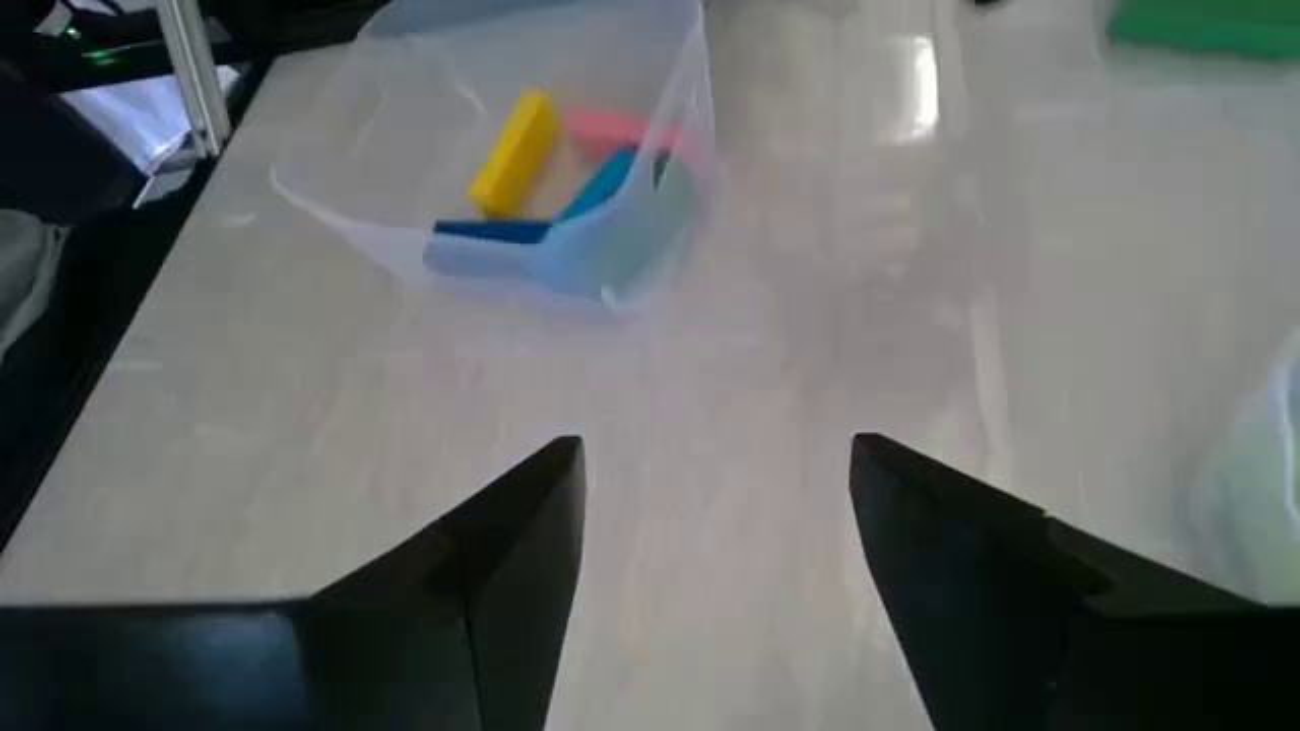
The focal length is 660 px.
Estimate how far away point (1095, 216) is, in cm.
28.6
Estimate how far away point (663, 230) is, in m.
0.310
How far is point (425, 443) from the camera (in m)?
0.326
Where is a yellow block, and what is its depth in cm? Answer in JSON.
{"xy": [508, 175], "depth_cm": 36.1}
